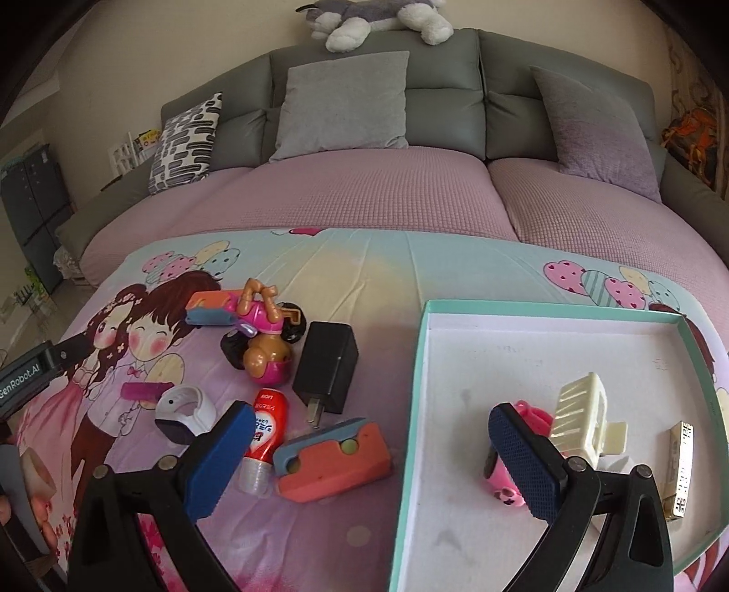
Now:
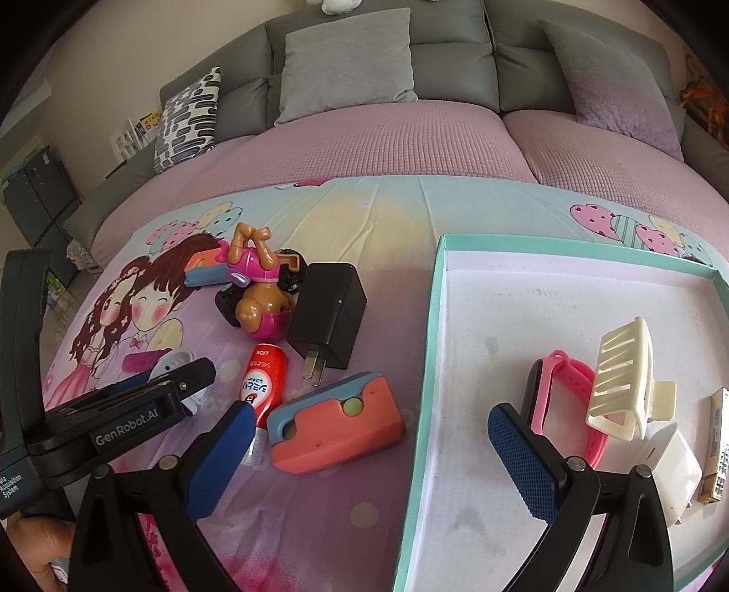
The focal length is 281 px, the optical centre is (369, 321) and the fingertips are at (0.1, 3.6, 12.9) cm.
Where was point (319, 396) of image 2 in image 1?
[320, 437]
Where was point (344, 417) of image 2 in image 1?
[342, 455]
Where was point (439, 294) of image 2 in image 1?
[423, 352]
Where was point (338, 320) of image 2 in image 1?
[338, 374]
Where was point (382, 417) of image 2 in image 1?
[375, 456]
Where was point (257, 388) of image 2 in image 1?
[263, 428]
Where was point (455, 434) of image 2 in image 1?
[435, 469]
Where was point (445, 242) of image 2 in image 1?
[430, 307]
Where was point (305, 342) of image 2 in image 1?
[309, 392]
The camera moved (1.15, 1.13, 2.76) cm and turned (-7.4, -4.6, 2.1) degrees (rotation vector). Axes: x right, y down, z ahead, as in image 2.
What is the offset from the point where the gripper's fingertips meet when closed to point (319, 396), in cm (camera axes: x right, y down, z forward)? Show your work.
In image 1: (320, 437)
Lens distortion: small
With the camera's turn undone = (320, 437) rotated by (7.4, 4.6, -2.1) degrees = (348, 397)
Disparity in x = 348 - 319 = 29 px
Pixels from centre = 348 - 369 = -21 px
Depth = (focal length · move right - pixels from centre · move ahead) / disparity = (281 · 1.15 - (-21) · 2.76) / 29 = (323.15 - (-57.96)) / 29 = 381.11 / 29 = 13.1 cm
Right of the camera = (x - centre x) · depth / focal length = (319 - 369) · 13.1 / 281 = -2.3 cm
Down from the camera = (y - centre y) · depth / focal length = (396 - 321) · 13.1 / 281 = 3.5 cm
From the fingertips = (right, down, depth) - fingertips = (-2.3, 3.5, 13.1) - (0.1, 3.6, 12.9) = (-2.4, -0.1, 0.2) cm
Would closing now pinch that exact spot? maybe
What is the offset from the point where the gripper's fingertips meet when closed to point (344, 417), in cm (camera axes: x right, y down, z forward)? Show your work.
In image 1: (342, 455)
Lens distortion: small
With the camera's turn undone = (342, 455) rotated by (7.4, 4.6, -2.1) degrees = (369, 413)
Disparity in x = 369 - 344 = 25 px
Pixels from centre = 369 - 369 = 0 px
Depth = (focal length · move right - pixels from centre · move ahead) / disparity = (281 · 1.15 - 0 · 2.76) / 25 = (323.15 - 0) / 25 = 323.15 / 25 = 12.9 cm
Right of the camera ≈ -1.2 cm
Down from the camera ≈ 4.6 cm
From the fingertips = (right, down, depth) - fingertips = (-1.2, 4.6, 12.9) - (0.1, 3.6, 12.9) = (-1.3, 1.0, 0.0) cm
Would closing now pinch that exact spot? yes
